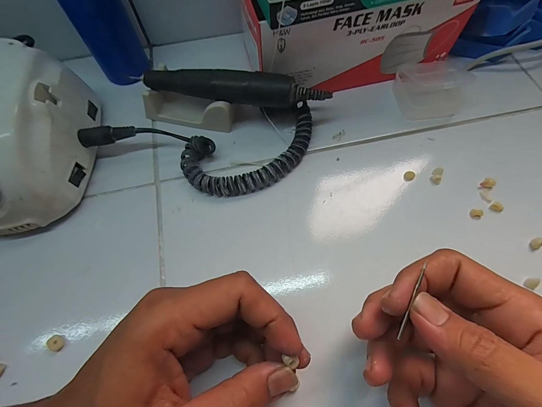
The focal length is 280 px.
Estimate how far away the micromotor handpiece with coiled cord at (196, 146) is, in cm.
25.6
